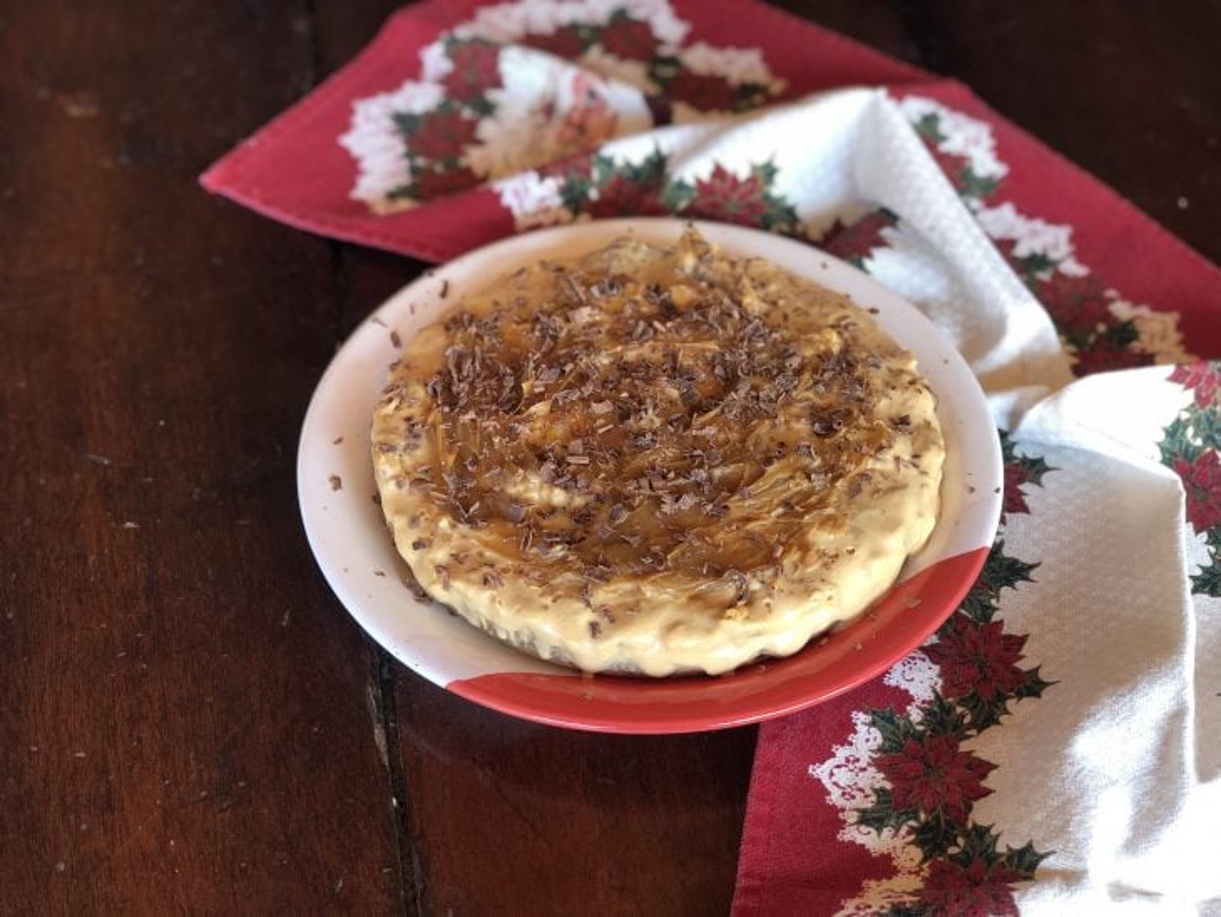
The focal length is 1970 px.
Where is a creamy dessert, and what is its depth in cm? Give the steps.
Location: (654, 461)
Endpoints: (373, 455), (940, 461)
Apparent span = sqrt((940 - 373)^2 + (461 - 455)^2) = 567 px
Actual span: about 21.9 cm
Depth = focal length * actual span / apparent span = 1970 * 21.9 / 567 = 76.1 cm
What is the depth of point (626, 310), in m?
0.83
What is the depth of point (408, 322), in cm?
85.3
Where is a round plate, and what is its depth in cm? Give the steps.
Location: (614, 696)
Endpoints: (303, 501), (996, 526)
Apparent span = sqrt((996 - 303)^2 + (526 - 501)^2) = 693 px
Actual span: about 26.3 cm
Depth = focal length * actual span / apparent span = 1970 * 26.3 / 693 = 74.8 cm
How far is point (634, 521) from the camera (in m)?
0.74
